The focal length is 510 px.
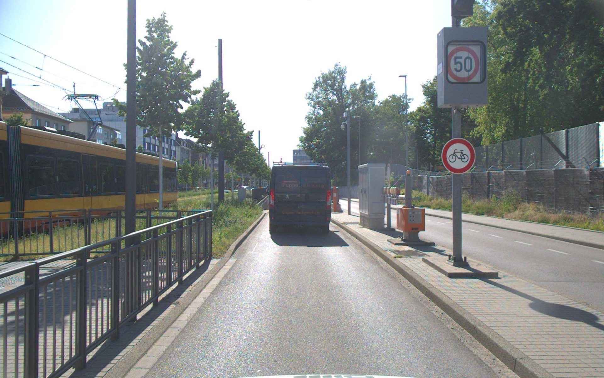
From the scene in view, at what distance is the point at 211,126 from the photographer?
2314cm

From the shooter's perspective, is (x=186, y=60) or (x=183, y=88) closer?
(x=183, y=88)

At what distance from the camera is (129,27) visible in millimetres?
5634

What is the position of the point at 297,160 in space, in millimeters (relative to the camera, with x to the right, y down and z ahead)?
(-299, -780, 16187)

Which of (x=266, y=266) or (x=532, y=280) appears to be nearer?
(x=532, y=280)

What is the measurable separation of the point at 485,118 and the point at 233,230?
40.3m

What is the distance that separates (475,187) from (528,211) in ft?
29.7

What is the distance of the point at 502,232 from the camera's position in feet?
56.7

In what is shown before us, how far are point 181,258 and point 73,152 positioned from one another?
42.1 feet

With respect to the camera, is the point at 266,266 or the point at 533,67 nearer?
the point at 266,266

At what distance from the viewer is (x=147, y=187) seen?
2804 cm

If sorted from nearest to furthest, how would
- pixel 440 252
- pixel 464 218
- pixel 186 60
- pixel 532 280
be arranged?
pixel 532 280
pixel 440 252
pixel 186 60
pixel 464 218

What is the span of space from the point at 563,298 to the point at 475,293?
1.06 metres

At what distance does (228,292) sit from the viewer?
7.14m

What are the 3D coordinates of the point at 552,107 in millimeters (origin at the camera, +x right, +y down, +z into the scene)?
(22886, -6919, 47361)

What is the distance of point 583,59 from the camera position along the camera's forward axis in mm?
22891

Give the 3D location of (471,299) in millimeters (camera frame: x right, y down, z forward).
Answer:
(2035, 1332, 6289)

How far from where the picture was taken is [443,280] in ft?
25.4

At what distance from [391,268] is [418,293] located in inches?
80.9

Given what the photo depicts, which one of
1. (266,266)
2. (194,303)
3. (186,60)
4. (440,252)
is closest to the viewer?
(194,303)

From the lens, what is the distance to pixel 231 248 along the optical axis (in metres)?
11.5

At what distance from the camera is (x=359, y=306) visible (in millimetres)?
6463

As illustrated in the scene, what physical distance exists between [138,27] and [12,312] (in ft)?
12.1
